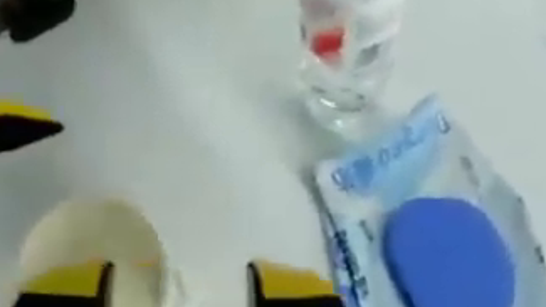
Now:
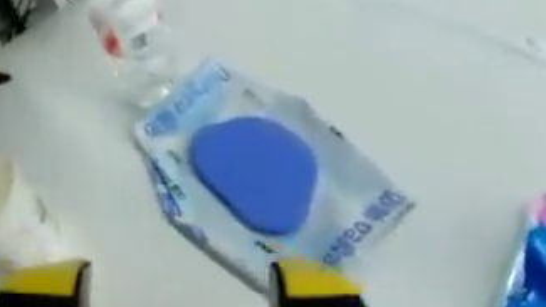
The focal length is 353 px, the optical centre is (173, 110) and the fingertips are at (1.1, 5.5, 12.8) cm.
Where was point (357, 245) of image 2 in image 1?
out of view
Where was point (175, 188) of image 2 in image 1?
[361, 282]
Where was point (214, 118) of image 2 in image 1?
[423, 188]
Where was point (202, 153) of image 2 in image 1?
[399, 236]
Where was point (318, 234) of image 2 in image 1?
out of view
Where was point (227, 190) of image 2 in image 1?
[419, 300]
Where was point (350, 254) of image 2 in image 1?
out of view
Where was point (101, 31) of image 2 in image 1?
[320, 21]
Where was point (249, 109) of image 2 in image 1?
[461, 187]
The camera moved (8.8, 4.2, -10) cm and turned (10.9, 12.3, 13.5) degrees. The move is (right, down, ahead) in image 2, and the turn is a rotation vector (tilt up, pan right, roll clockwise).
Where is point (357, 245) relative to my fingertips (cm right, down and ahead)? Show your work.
Match in image 1: out of view, so can't triangulate
Estimated depth ≈ 16.8 cm
Right of the camera ≈ 10.3 cm
Down from the camera ≈ 7.6 cm
From the fingertips = (right, down, depth) − fingertips = (10.3, 7.6, 16.8) − (1.1, 5.5, 12.8) = (9.2, 2.1, 4.0) cm
If I closed now, would that point be between the fingertips? no
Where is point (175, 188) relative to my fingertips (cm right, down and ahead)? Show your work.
Match in image 1: (361, 282)
Lens distortion: too large to triangulate
Estimated depth ≈ 25.5 cm
Right of the camera ≈ 0.1 cm
Down from the camera ≈ 5.8 cm
From the fingertips = (right, down, depth) − fingertips = (0.1, 5.8, 25.5) − (1.1, 5.5, 12.8) = (-1.0, 0.3, 12.7) cm
If I closed now, would that point be between the fingertips? no
